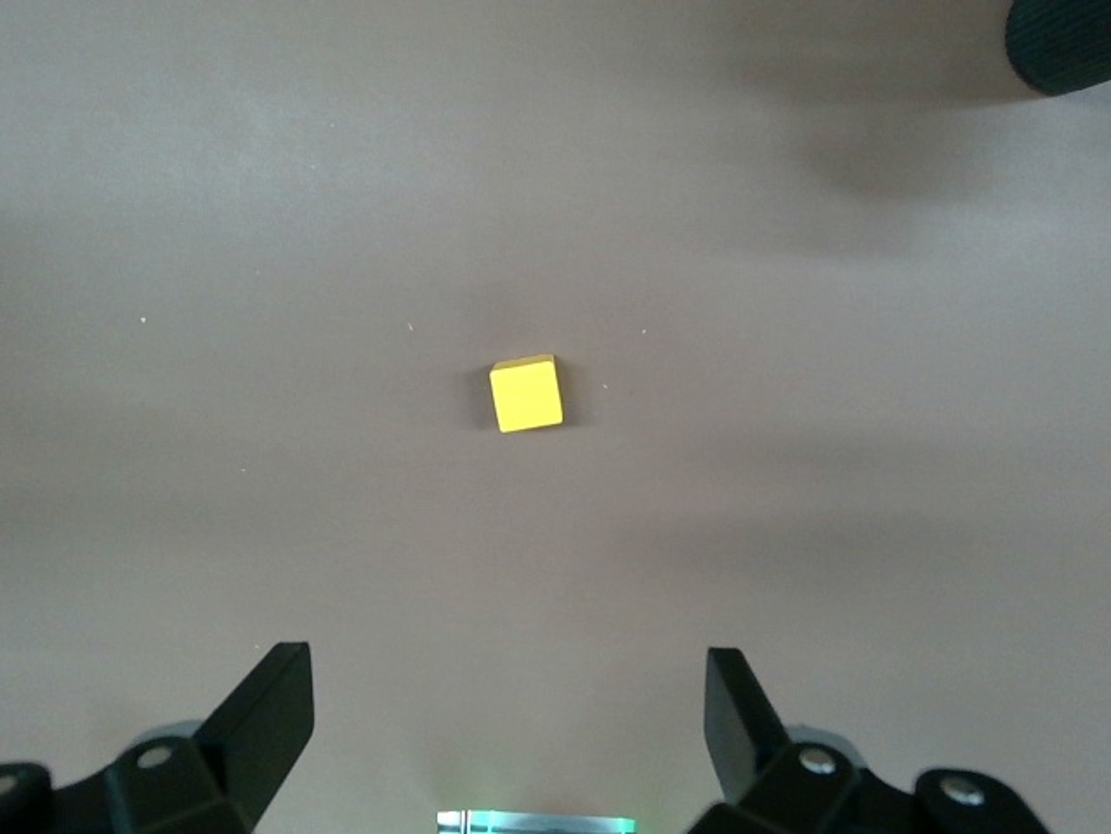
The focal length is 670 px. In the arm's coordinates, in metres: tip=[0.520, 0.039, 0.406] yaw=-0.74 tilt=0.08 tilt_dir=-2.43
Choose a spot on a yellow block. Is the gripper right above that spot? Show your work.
Yellow block: pixel (526, 386)
Spot straight below the gripper: (545, 406)
Offset right in the picture ≈ -0.014 m
Offset up in the picture ≈ 0.016 m
Picture right, in the arm's axes = (cos(yaw), sin(yaw)) = (cos(-0.74), sin(-0.74)) = (0.738, -0.674)
Picture up, in the arm's axes = (-sin(yaw), cos(yaw)) = (0.674, 0.738)
Move = offset right * picture right + offset up * picture up = -0.014 * (0.738, -0.674) + 0.016 * (0.674, 0.738) = (0.000, 0.021) m
Goal = tip + move = (0.520, 0.039) + (0.000, 0.021) = (0.520, 0.060) m
Distance to move = sqrt(0.000^2 + 0.021^2) = 0.021 m
Lined up (within 0.02 m)? 0.021 >= 0.02, so no
